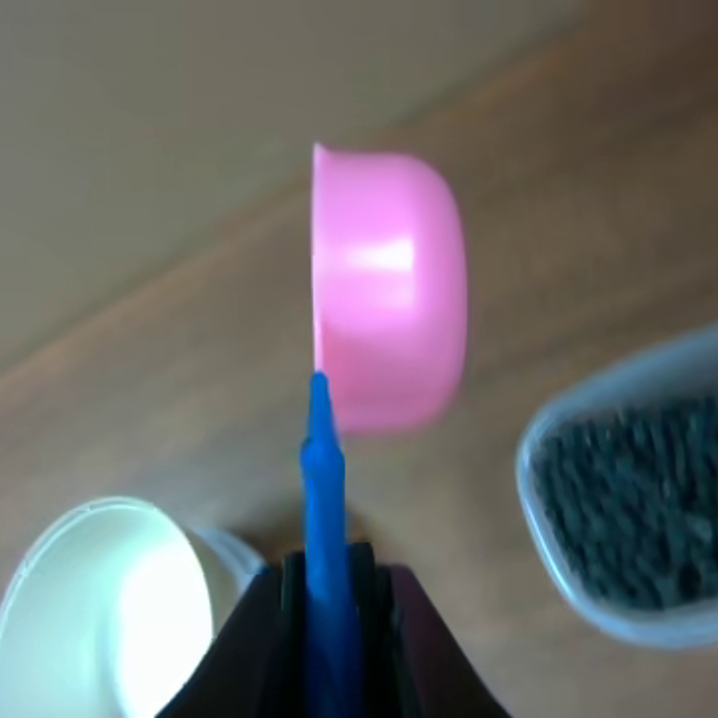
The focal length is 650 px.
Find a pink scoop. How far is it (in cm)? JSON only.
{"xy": [391, 310], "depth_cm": 13.4}
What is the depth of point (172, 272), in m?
0.594
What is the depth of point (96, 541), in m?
0.417
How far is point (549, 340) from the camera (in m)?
0.407
